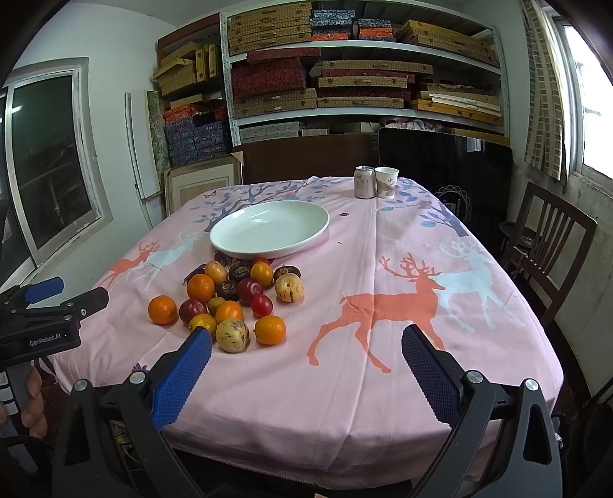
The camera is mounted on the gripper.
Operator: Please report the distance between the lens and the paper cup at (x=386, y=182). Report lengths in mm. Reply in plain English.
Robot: Measured from the camera, the paper cup at (x=386, y=182) is 623 mm away.
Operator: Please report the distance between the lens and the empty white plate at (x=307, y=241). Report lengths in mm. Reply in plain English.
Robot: Measured from the camera, the empty white plate at (x=307, y=241) is 406 mm away.
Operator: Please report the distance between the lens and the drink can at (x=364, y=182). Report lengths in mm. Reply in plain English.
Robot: Measured from the camera, the drink can at (x=364, y=182) is 642 mm away.
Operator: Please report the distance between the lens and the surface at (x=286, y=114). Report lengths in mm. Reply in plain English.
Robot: Measured from the camera, the surface at (x=286, y=114) is 1252 mm away.
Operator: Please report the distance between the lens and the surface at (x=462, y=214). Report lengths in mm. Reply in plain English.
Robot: Measured from the camera, the surface at (x=462, y=214) is 1263 mm away.
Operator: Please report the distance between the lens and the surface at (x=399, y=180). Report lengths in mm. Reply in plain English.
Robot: Measured from the camera, the surface at (x=399, y=180) is 795 mm away.
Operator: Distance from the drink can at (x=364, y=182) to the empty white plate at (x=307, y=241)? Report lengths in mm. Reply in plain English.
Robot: The segment joining the empty white plate at (x=307, y=241) and the drink can at (x=364, y=182) has a length of 347 mm.
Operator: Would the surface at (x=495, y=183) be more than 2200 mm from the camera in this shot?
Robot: No.
